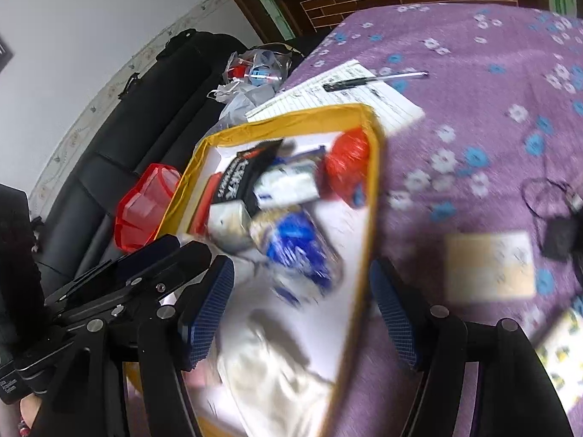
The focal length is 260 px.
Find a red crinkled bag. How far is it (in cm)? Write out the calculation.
Location: (346, 159)
Opposite edges: (341, 199), (349, 129)
Span in pixels = sqrt((349 - 341)^2 + (199 - 129)^2) = 70 px
Physical span: about 6.2 cm
Distance from the camera = focal length * physical span / span in pixels = 260 * 6.2 / 70 = 23.0 cm
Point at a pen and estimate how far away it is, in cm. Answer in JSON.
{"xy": [373, 79], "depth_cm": 31.0}
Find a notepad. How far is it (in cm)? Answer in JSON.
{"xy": [360, 96], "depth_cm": 30.9}
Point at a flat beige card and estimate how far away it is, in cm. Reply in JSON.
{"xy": [488, 265], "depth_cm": 13.3}
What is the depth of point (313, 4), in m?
1.002
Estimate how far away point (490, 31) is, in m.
0.272
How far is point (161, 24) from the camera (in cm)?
106.6
